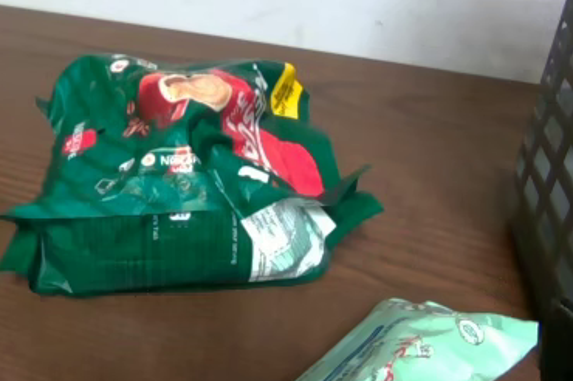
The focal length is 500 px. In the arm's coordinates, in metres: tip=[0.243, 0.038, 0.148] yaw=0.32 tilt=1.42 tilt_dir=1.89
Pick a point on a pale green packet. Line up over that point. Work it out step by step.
Pale green packet: pixel (422, 353)
Where the gripper would land: below the picture
Offset right in the picture ≈ 0.094 m
Offset up in the picture ≈ 0.069 m
Picture right, in the arm's axes = (cos(yaw), sin(yaw)) = (cos(0.32), sin(0.32)) = (0.949, 0.315)
Picture up, in the arm's axes = (-sin(yaw), cos(yaw)) = (-0.315, 0.949)
Move = offset right × picture right + offset up × picture up = 0.094 × (0.949, 0.315) + 0.069 × (-0.315, 0.949) = (0.067, 0.095) m
Goal = tip + move = (0.243, 0.038) + (0.067, 0.095) = (0.310, 0.133) m
Length of the move = √(0.067² + 0.095²) = 0.116 m
Lined up to begin with (within 0.02 m)? 0.116 ≥ 0.02, so no
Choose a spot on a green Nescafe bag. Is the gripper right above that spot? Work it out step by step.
Green Nescafe bag: pixel (199, 197)
Where the gripper would land: below the picture
Offset right in the picture ≈ -0.005 m
Offset up in the picture ≈ 0.153 m
Picture right, in the arm's axes = (cos(yaw), sin(yaw)) = (cos(0.32), sin(0.32)) = (0.949, 0.315)
Picture up, in the arm's axes = (-sin(yaw), cos(yaw)) = (-0.315, 0.949)
Move = offset right × picture right + offset up × picture up = -0.005 × (0.949, 0.315) + 0.153 × (-0.315, 0.949) = (-0.053, 0.144) m
Goal = tip + move = (0.243, 0.038) + (-0.053, 0.144) = (0.190, 0.182) m
Length of the move = √((-0.053)² + 0.144²) = 0.153 m
Lined up (within 0.02 m)? 0.153 ≥ 0.02, so no
